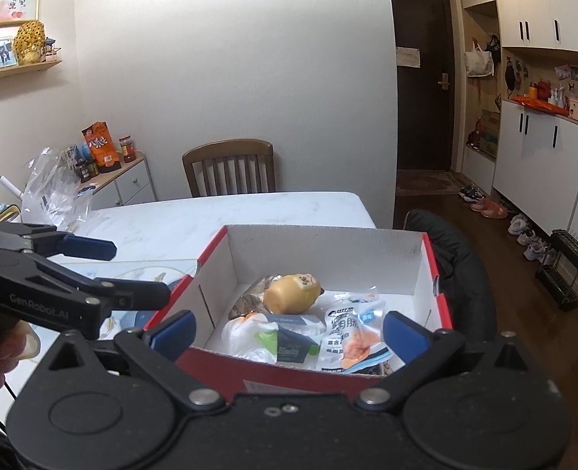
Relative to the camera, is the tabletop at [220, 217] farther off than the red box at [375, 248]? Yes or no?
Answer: yes
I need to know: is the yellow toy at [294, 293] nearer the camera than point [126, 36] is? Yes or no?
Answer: yes
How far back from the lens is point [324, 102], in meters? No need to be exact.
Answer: 1.22 m
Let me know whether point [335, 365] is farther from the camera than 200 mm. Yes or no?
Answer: yes
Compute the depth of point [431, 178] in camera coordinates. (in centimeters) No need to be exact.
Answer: 272 cm
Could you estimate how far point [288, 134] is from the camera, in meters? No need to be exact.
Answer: 1.31 m
